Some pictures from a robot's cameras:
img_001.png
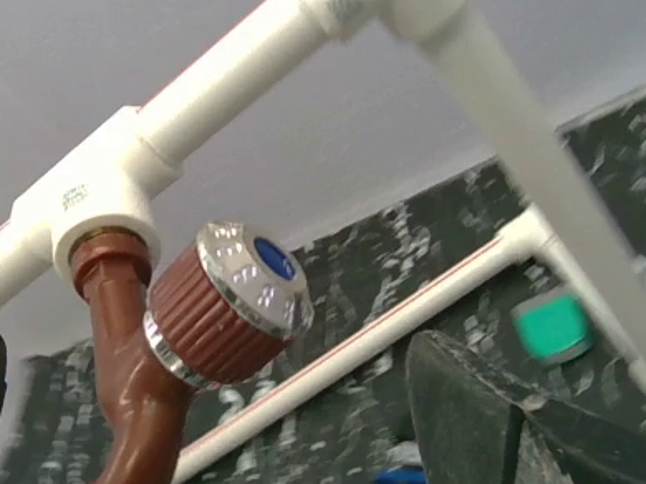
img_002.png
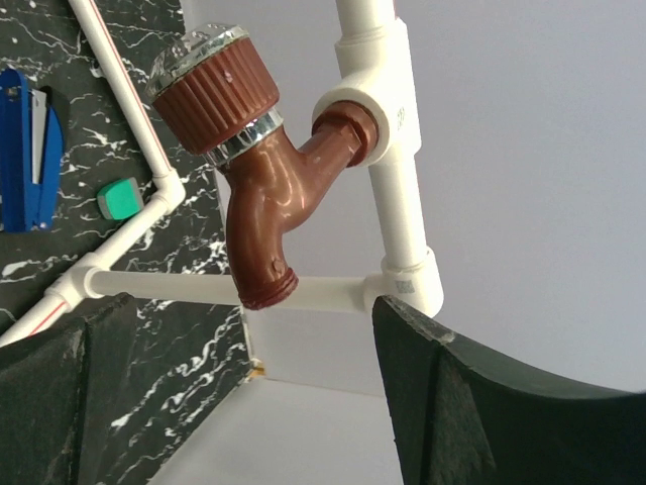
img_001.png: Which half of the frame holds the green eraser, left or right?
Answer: Right.
